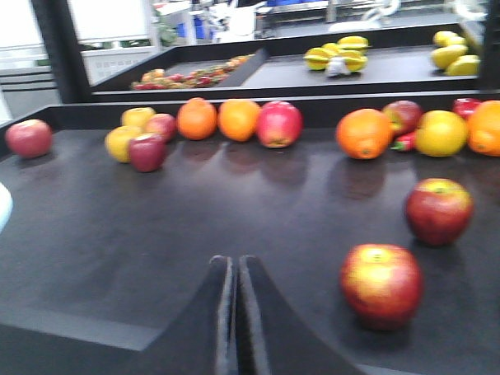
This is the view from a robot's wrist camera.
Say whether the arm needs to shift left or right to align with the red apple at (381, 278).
right
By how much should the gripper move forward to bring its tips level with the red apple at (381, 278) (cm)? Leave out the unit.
22.0
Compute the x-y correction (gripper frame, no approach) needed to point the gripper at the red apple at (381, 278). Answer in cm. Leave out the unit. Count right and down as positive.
[13.9, 14.5]
